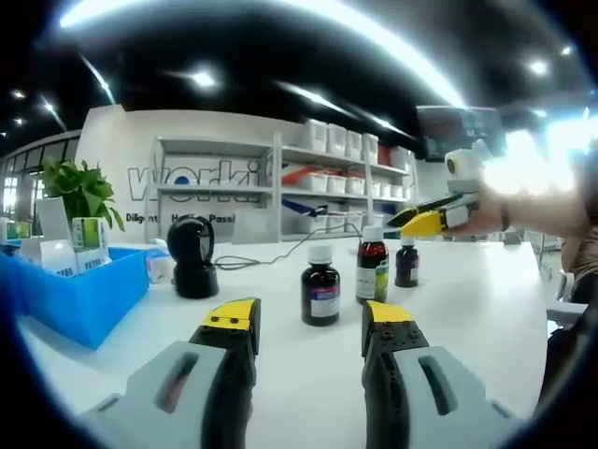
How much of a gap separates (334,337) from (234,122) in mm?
2324

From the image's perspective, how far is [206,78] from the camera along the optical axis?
1.63m

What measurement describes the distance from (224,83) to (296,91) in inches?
35.00

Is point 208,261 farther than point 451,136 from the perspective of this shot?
No

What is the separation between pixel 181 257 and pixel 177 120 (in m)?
2.26

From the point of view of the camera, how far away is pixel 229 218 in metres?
1.75

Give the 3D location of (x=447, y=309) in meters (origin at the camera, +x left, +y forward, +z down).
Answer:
(-0.196, 0.201, 0.119)

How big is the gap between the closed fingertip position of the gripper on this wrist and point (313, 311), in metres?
0.10

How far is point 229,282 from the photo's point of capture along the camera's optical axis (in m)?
0.37

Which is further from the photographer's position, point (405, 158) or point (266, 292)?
point (405, 158)

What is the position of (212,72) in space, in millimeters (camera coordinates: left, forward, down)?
(1042, 1584, -1701)

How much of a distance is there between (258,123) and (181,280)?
2.19 m

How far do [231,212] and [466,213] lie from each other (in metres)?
1.80

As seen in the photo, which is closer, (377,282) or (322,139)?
(377,282)

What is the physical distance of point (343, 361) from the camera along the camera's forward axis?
14.2cm

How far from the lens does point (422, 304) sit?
0.23m

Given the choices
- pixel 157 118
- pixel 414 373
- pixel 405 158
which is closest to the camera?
pixel 414 373

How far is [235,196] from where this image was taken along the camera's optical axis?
1753 millimetres

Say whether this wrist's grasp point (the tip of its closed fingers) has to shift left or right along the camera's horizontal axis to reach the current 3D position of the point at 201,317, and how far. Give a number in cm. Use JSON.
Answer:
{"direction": "left", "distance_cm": 13.1}

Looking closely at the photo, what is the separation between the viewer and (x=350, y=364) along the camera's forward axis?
0.447 feet

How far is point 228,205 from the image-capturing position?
1739 millimetres

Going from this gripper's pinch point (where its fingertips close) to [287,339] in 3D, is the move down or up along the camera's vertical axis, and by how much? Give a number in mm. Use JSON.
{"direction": "down", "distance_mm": 72}

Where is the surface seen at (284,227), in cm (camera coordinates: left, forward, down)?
(17.3, 171.5, 4.4)

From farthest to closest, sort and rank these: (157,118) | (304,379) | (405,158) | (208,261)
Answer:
(405,158) > (157,118) > (208,261) > (304,379)

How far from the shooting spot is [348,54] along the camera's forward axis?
5.068ft

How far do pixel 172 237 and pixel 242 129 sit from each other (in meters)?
2.08

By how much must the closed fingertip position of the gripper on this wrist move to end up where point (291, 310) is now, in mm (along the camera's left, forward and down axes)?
(15, 131, 70)
